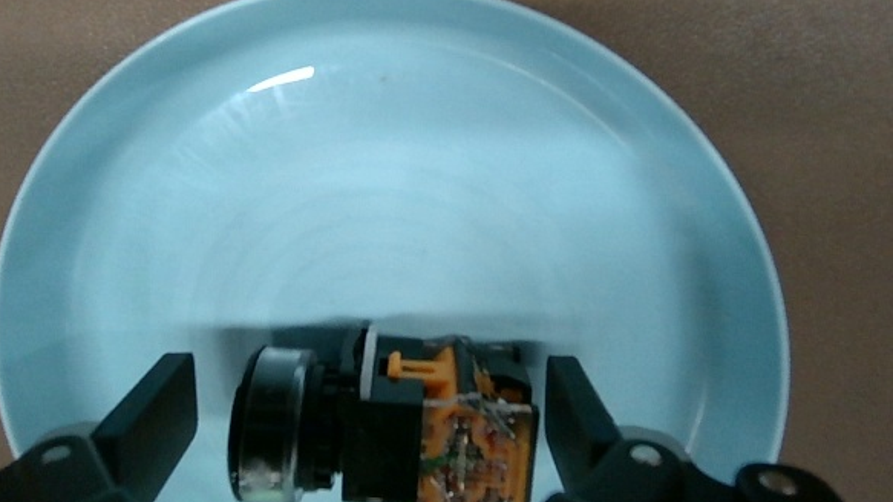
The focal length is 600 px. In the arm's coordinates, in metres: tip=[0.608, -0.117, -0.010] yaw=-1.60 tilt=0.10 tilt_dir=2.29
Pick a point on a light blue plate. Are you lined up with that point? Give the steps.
Light blue plate: at (418, 158)
Spot straight below the gripper: (370, 388)
Gap right in the picture ≈ 0.015 m
Gap up in the picture ≈ 0.065 m
Picture right, in the arm's axes = (cos(yaw), sin(yaw)) = (cos(-1.60), sin(-1.60)) = (-0.029, -1.000)
Picture up, in the arm's axes = (-sin(yaw), cos(yaw)) = (1.000, -0.029)
Move = gap right * picture right + gap up * picture up = 0.015 * (-0.029, -1.000) + 0.065 * (1.000, -0.029) = (0.065, -0.017) m
New position = tip + move = (0.608, -0.117) + (0.065, -0.017) = (0.673, -0.134) m
Length of the move = sqrt(0.065^2 + (-0.017)^2) = 0.067 m
Lined up (within 0.02 m)? 0.067 >= 0.02, so no
